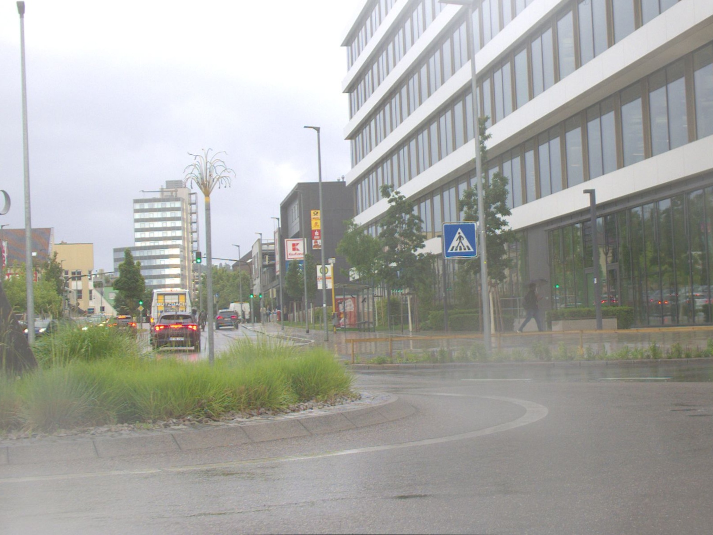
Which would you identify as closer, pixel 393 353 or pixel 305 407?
pixel 305 407

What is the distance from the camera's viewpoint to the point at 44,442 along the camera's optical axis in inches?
549

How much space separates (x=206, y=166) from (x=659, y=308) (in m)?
42.2

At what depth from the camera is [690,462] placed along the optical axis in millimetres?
12052

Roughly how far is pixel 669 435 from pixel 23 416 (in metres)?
6.12

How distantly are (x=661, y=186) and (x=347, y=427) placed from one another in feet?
139

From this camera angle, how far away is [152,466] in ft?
42.4

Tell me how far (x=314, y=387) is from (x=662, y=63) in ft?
129

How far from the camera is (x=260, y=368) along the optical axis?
16.3 m

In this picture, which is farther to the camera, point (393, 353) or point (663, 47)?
point (663, 47)

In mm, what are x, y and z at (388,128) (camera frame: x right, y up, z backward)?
(718, 3112, -34316)

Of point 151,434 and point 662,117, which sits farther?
point 662,117

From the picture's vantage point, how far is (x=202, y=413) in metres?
15.0

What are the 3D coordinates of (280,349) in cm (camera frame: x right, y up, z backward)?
(-97, -103, -1942)

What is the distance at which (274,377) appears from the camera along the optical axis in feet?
52.1

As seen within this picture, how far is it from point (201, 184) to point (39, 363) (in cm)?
282

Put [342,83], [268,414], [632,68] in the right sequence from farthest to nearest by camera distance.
[632,68], [342,83], [268,414]

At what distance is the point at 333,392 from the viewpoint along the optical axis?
1742 cm

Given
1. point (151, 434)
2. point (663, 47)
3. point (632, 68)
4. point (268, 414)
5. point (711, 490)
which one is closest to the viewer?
point (711, 490)

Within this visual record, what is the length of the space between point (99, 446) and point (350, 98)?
2128cm

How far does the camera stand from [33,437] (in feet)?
46.1

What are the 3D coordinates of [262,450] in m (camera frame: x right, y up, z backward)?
(-0.87, -1.68, -14.05)

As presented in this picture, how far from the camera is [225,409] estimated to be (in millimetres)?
15124
